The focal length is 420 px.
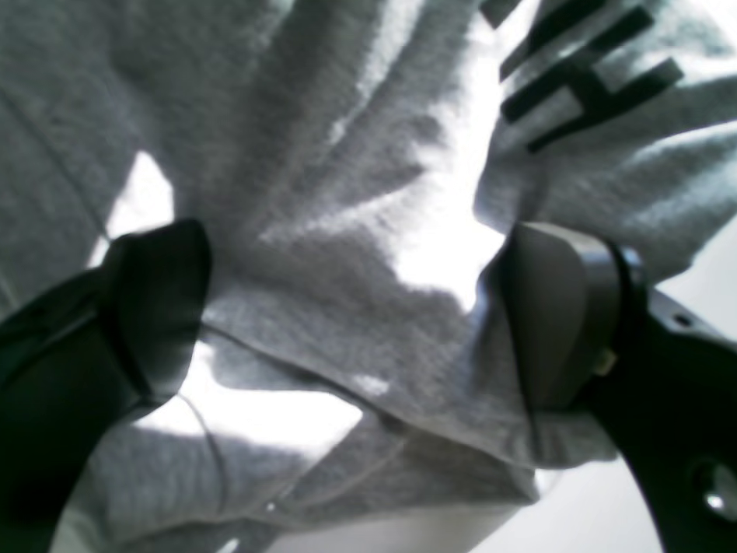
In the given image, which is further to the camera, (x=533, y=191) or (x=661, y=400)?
(x=533, y=191)

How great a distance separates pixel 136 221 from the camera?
9.1 cm

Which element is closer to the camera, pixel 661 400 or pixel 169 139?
pixel 661 400

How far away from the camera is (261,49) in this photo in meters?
0.10

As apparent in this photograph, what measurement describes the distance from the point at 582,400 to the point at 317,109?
0.279 feet

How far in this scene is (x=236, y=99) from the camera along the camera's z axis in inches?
3.95

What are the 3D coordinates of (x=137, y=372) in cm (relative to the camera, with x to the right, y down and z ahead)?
(-4.1, 1.7, 7.4)

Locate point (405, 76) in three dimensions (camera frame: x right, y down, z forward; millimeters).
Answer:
(9, -47, 100)

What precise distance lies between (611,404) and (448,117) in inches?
2.60

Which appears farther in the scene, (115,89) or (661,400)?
(115,89)

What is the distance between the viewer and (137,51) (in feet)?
0.32

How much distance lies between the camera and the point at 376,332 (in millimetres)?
91

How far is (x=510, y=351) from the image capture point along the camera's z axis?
0.297ft

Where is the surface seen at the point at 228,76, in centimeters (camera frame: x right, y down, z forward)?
(-3.3, -4.7, 9.9)

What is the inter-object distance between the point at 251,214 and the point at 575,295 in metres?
0.07

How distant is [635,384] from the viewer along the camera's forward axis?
0.07 m

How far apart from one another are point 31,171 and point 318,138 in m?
0.06

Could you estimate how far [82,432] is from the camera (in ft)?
0.22

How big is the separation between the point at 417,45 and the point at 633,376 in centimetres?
8.3

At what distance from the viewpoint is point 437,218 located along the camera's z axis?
9.1 centimetres
